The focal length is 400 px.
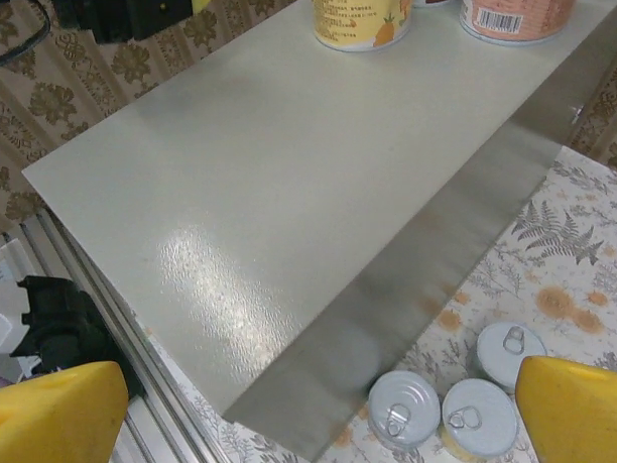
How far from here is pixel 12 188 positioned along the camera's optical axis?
0.66 meters

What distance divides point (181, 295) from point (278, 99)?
0.14m

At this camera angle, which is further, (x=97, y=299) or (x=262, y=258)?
(x=97, y=299)

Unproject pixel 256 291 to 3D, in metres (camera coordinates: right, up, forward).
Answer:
(-0.024, -0.028, 0.185)

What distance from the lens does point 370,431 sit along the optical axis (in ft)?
1.49

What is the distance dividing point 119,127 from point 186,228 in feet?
0.35

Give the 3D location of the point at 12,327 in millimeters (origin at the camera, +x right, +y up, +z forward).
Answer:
(-299, -97, 399)

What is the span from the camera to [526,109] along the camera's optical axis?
24.9 cm

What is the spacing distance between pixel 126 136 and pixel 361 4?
0.575 ft

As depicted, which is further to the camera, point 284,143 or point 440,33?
point 440,33

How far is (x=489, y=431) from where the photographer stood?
0.39 meters

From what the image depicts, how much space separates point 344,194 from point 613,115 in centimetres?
60.3

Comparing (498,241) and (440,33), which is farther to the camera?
(498,241)

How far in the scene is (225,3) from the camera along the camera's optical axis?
0.71m

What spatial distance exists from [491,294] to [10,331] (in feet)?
1.86

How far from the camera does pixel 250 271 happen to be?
0.626 feet

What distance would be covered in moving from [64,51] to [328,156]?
570mm

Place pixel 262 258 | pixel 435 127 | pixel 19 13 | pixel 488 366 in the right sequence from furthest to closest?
1. pixel 19 13
2. pixel 488 366
3. pixel 435 127
4. pixel 262 258

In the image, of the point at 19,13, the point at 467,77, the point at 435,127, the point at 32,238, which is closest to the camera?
the point at 435,127

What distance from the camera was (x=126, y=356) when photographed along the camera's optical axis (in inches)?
21.29

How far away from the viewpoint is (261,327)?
6.87 inches

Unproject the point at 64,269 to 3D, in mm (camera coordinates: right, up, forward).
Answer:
(-393, -61, 635)

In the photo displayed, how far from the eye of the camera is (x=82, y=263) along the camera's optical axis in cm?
63.9
